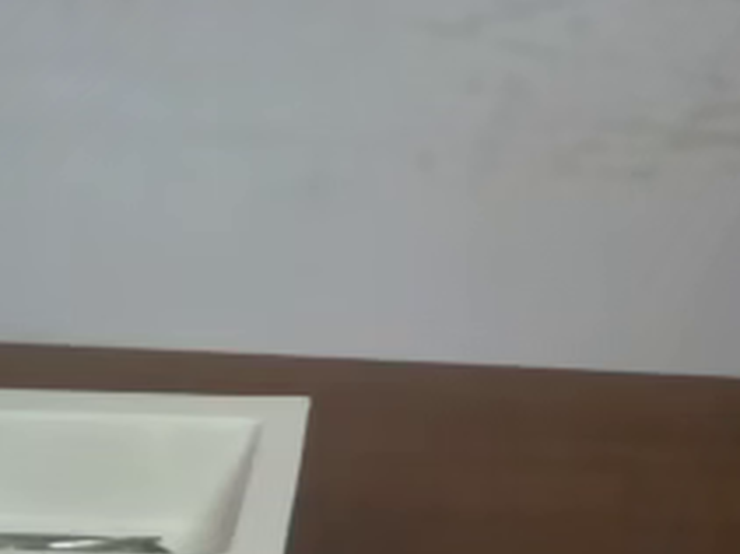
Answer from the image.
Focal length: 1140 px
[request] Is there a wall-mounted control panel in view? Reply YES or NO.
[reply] NO
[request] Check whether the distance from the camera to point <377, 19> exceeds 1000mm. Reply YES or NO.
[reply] NO
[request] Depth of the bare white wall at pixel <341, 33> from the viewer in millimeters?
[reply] about 580mm
